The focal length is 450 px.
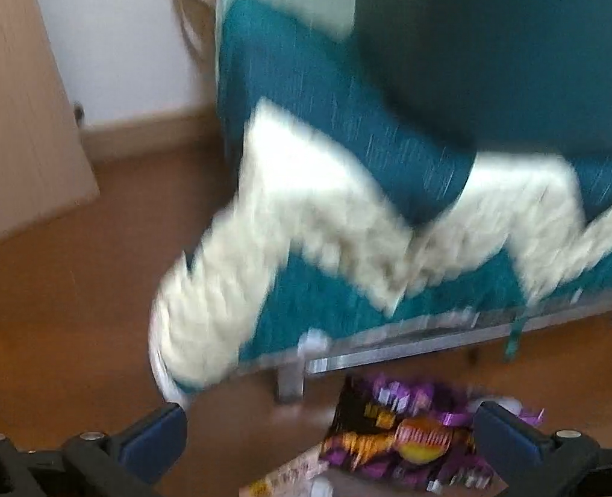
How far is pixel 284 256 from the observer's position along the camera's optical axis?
0.26 m

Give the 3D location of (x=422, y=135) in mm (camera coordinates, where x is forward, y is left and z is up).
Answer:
(249, -66, 66)

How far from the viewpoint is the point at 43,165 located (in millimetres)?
628

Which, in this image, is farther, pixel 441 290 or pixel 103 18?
pixel 103 18

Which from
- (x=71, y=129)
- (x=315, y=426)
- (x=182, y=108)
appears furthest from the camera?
(x=182, y=108)

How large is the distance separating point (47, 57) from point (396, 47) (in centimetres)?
51.7

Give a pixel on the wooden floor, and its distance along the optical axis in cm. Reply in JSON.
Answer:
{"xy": [5, 320], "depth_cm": 58.2}

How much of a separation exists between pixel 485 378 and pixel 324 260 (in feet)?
1.33

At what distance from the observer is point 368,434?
499 mm

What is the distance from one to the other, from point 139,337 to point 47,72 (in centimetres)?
39.9

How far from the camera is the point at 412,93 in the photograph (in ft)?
0.79

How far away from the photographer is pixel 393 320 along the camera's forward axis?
0.37 m

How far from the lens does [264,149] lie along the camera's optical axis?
0.24 metres

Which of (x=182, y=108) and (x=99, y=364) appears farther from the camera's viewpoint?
(x=182, y=108)

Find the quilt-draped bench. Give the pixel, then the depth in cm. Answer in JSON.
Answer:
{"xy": [456, 235], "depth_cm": 27.0}

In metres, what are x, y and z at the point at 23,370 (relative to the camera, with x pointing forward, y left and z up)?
(0.541, 0.409, -0.161)

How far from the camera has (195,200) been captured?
0.72 meters

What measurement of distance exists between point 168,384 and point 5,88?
0.51 metres

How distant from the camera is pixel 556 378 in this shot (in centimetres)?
56.3
